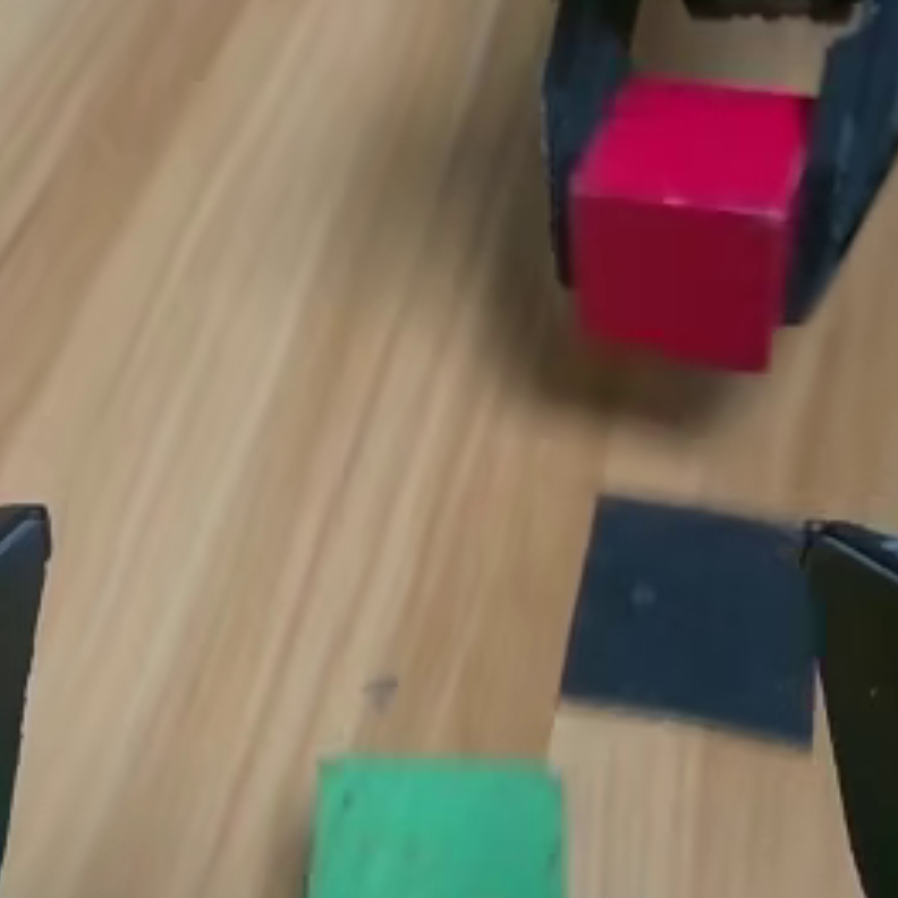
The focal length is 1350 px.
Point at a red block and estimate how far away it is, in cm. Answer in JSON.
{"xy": [688, 178], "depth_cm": 26.3}
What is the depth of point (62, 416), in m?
0.33
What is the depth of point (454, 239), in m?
0.35
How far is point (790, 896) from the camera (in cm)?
23.5
